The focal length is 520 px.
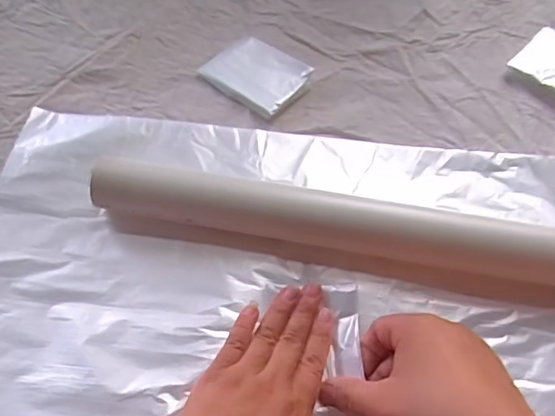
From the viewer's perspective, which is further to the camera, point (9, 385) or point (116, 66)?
point (116, 66)

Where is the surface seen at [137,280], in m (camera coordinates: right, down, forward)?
(-0.099, 0.051, 0.360)

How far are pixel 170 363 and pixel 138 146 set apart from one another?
6.80 inches

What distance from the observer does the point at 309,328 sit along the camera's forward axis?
0.341 m

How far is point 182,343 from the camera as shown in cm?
33.5

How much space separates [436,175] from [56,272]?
295 mm

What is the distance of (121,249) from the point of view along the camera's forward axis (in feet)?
1.221

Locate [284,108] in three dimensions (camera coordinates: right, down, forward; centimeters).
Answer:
(0.6, -8.8, 45.8)

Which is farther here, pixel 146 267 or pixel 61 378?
pixel 146 267

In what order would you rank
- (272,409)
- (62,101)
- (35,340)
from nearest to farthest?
1. (272,409)
2. (35,340)
3. (62,101)

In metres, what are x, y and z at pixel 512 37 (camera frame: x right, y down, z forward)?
(0.228, -0.166, 0.520)

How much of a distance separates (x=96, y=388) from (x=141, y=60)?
0.299m

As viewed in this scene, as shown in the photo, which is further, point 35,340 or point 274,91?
point 274,91

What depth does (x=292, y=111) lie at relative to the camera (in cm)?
45.9

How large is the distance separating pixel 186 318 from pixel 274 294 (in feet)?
0.200

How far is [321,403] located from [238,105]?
259mm

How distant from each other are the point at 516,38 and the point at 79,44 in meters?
0.422

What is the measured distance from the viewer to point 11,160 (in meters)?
0.399

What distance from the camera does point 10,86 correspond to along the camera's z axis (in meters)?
0.454

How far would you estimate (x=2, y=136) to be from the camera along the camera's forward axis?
42.7 centimetres

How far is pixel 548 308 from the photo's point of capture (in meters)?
0.366

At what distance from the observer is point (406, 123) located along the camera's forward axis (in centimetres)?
46.1

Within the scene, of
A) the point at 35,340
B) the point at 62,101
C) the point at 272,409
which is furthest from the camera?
the point at 62,101
